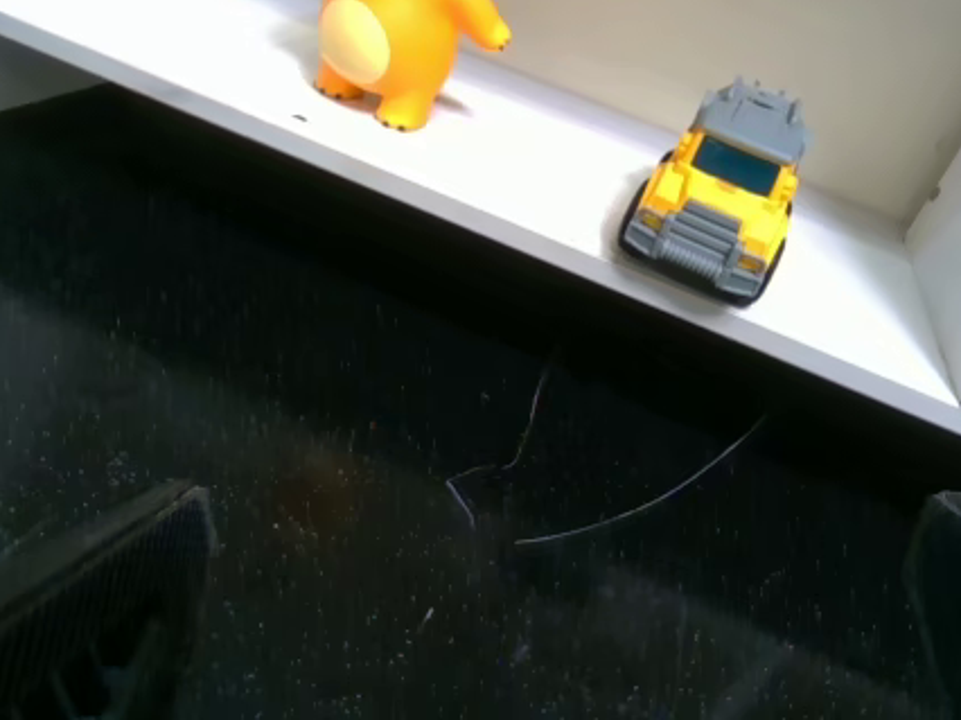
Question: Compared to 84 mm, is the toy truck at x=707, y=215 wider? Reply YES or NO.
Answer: NO

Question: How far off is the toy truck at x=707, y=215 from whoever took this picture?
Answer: about 10.9 in

